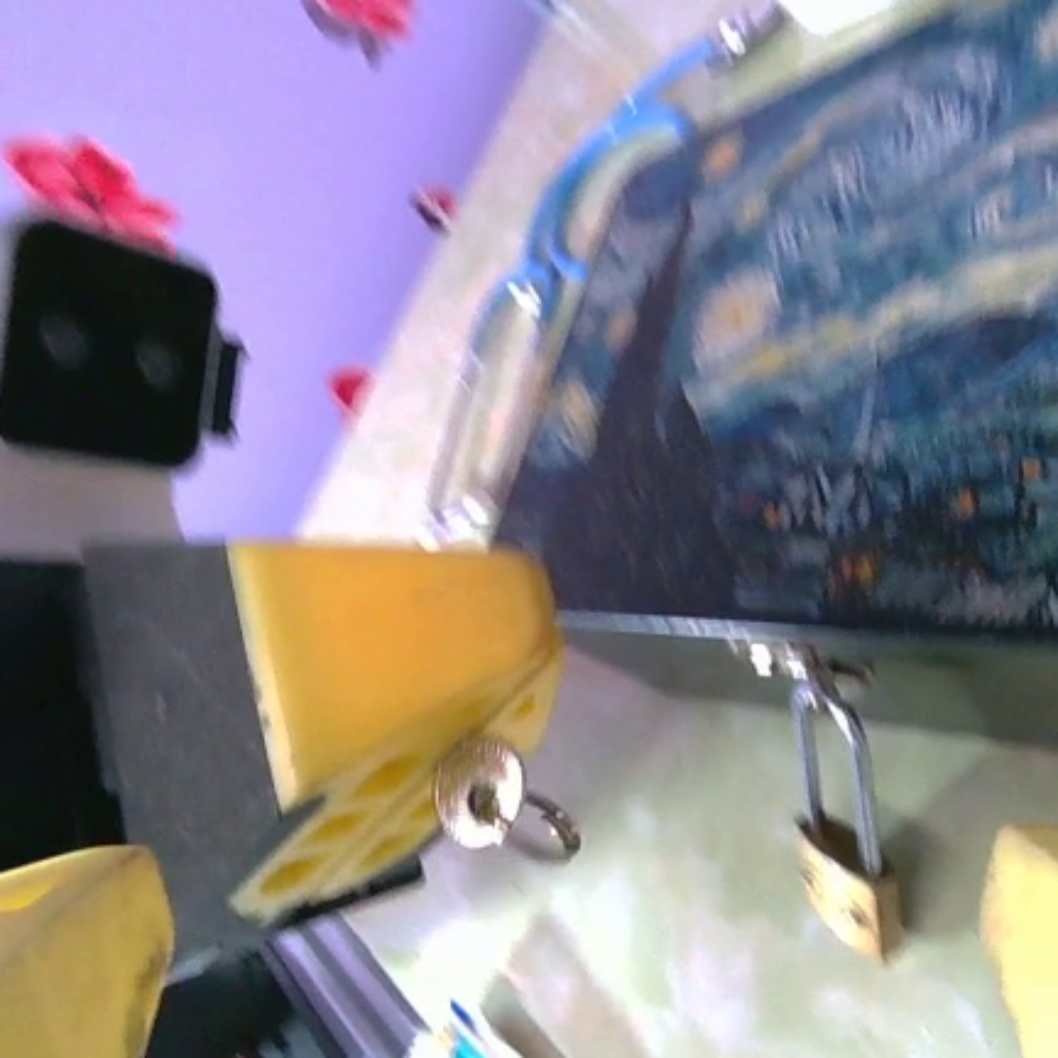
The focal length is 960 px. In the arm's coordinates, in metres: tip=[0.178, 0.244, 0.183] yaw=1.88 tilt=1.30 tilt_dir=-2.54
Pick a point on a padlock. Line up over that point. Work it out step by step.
Padlock: pixel (851, 880)
Spot straight below the gripper: (1022, 1030)
Gap right in the image ≈ -0.057 m
Gap up in the image ≈ 0.053 m
Image right, in the arm's axes = (cos(yaw), sin(yaw)) = (cos(1.88), sin(1.88)) = (-0.304, 0.953)
Image up, in the arm's axes = (-sin(yaw), cos(yaw)) = (-0.953, -0.304)
Move = gap right × image right + gap up × image up = -0.057 × (-0.304, 0.953) + 0.053 × (-0.953, -0.304) = (-0.033, -0.070) m
Goal = tip + move = (0.178, 0.244) + (-0.033, -0.070) = (0.145, 0.174) m
Distance to move = √((-0.033)² + (-0.070)²) = 0.077 m
Lined up before the move (within 0.02 m)? 0.077 ≥ 0.02, so no
